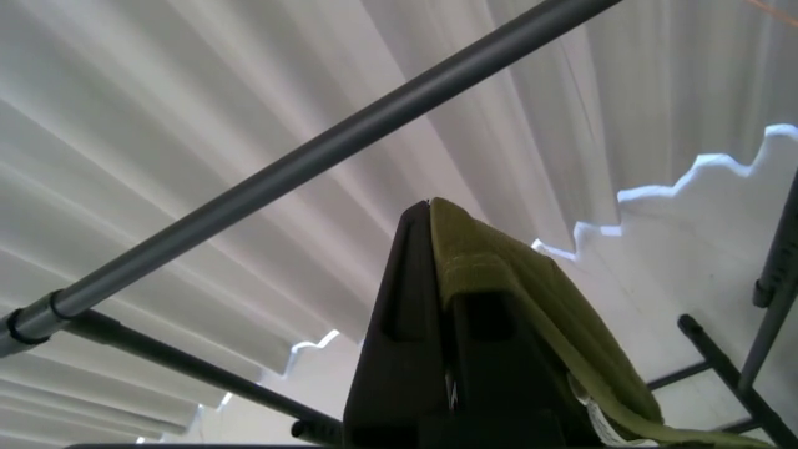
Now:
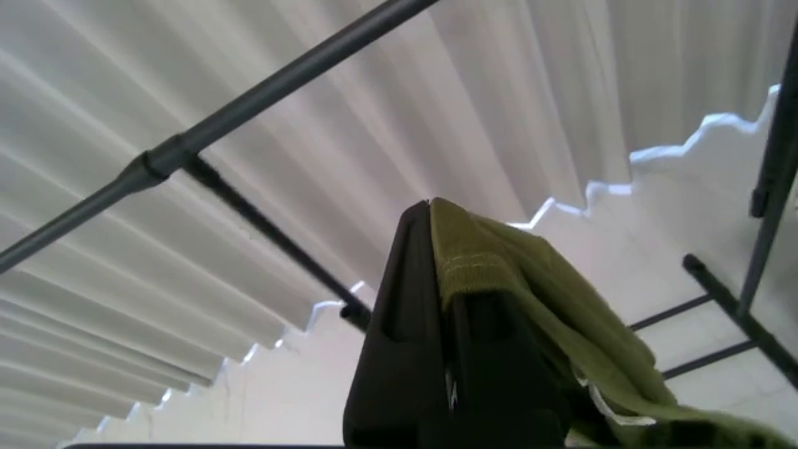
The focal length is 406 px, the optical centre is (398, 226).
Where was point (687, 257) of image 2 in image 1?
[683, 317]
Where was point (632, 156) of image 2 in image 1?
[620, 195]
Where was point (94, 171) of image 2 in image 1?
[36, 233]
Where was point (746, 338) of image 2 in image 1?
[747, 415]
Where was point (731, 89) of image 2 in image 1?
[724, 129]
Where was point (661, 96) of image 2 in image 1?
[653, 139]
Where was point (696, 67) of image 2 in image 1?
[689, 111]
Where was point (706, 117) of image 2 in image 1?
[698, 158]
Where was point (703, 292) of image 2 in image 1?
[701, 358]
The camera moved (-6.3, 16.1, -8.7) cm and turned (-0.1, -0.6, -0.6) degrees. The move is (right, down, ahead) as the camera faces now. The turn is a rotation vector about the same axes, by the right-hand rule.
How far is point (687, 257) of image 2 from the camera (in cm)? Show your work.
In image 1: (683, 317)
Lens distortion: small
With the camera's turn undone = (683, 317) rotated by (0.1, 0.6, 0.6) degrees = (688, 320)
Shift in y = 320 - 257 = 63 px
Pixels from centre = 320 - 226 = 94 px
Depth = (focal length * move down - pixels from centre * move ahead) / shift = (406 * 16.1 - 94 * (-8.7)) / 63 = (6536.6 - (-817.8)) / 63 = 7354.4 / 63 = 116.7 cm
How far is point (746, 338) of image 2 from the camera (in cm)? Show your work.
In image 1: (747, 415)
Lens distortion: small
With the camera's turn undone = (747, 415) rotated by (0.1, 0.6, 0.6) degrees = (752, 420)
Shift in y = 420 - 338 = 82 px
Pixels from centre = 420 - 226 = 194 px
Depth = (focal length * move down - pixels from centre * move ahead) / shift = (406 * 16.1 - 194 * (-8.7)) / 82 = (6536.6 - (-1687.8)) / 82 = 8224.4 / 82 = 100.3 cm
